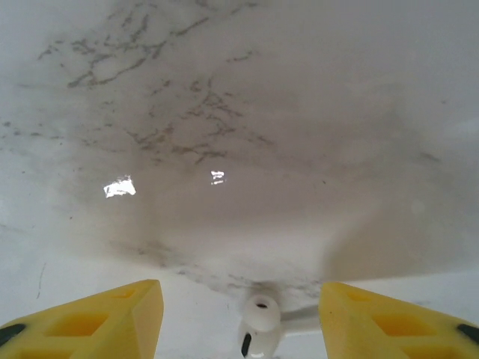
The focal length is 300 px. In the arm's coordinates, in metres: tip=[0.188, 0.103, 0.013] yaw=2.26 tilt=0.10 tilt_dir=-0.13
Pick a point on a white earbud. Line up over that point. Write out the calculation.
White earbud: at (263, 329)
Where the gripper would land: (242, 273)
Offset right in the image ≈ 0.008 m
Offset up in the image ≈ -0.014 m
Image right, in the arm's axes = (cos(yaw), sin(yaw)) = (cos(2.26), sin(2.26)) = (-0.636, 0.772)
Image up, in the arm's axes = (-sin(yaw), cos(yaw)) = (-0.772, -0.636)
Move = offset right × image right + offset up × image up = 0.008 × (-0.636, 0.772) + (-0.014) × (-0.772, -0.636) = (0.006, 0.015) m
Goal = tip + move = (0.188, 0.103) + (0.006, 0.015) = (0.194, 0.118) m
Length of the move = √(0.006² + 0.015²) = 0.016 m
Lined up before the move (within 0.02 m)? 0.016 < 0.02, so yes
